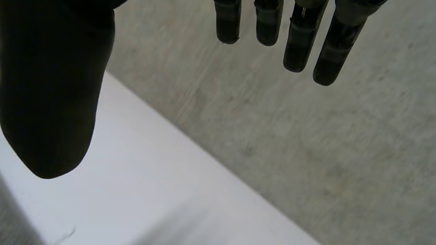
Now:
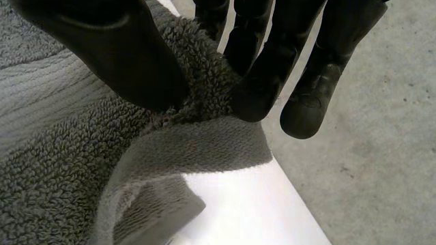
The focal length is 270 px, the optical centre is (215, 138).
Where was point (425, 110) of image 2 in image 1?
[371, 129]
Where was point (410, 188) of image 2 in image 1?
[382, 193]
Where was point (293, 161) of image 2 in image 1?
[283, 198]
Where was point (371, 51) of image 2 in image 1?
[313, 93]
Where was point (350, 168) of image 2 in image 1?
[331, 191]
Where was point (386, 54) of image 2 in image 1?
[326, 93]
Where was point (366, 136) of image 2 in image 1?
[334, 162]
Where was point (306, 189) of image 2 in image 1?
[301, 218]
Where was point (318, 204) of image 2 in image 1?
[316, 227]
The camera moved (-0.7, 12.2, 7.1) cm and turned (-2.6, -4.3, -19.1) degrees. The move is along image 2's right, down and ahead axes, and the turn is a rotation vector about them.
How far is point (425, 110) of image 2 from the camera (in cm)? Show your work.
Same point in image 1: (371, 129)
Lens distortion: small
Without the rotation = (371, 129) rotated by (2.6, 4.3, 19.1) degrees = (395, 174)
Disparity in y = 174 − 110 = 64 px
Pixels from centre = 174 − 138 = 36 px
Depth = (focal length × move down − pixels from centre × move ahead) / disparity = (270 × 12.2 − 36 × 7.1) / 64 = (3294 − 255.6) / 64 = 3038.4 / 64 = 47.5 cm
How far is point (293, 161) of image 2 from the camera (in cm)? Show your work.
Same point in image 1: (283, 198)
Lens distortion: small
Without the rotation = (283, 198) rotated by (2.6, 4.3, 19.1) degrees = (282, 209)
Disparity in y = 209 − 161 = 48 px
Pixels from centre = 209 − 138 = 71 px
Depth = (focal length × move down − pixels from centre × move ahead) / disparity = (270 × 12.2 − 71 × 7.1) / 48 = (3294 − 504.1) / 48 = 2789.9 / 48 = 58.1 cm
